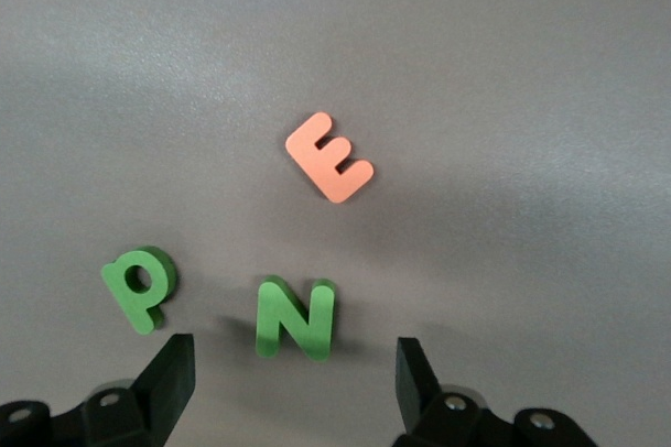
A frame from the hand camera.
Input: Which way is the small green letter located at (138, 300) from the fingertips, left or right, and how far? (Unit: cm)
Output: Around 6.3 centimetres left.
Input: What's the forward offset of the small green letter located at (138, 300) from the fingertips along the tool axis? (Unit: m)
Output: Around 0.006 metres to go.
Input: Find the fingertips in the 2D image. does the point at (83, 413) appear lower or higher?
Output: The point at (83, 413) is lower in the 2D image.
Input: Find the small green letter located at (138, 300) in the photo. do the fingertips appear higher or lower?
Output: The fingertips are lower in the photo.
